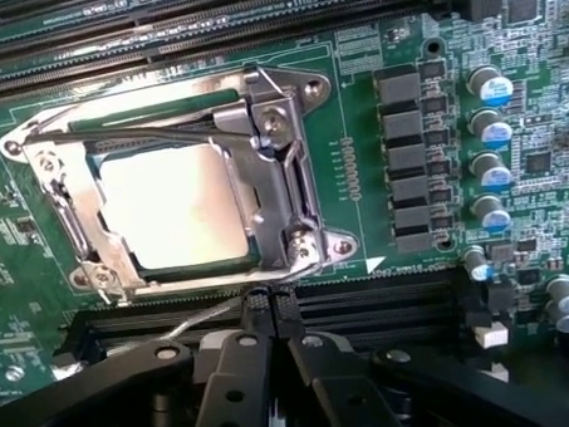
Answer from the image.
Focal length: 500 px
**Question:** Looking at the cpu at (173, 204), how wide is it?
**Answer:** I'd say 44 mm.

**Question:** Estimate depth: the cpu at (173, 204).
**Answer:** Maybe 151 mm.

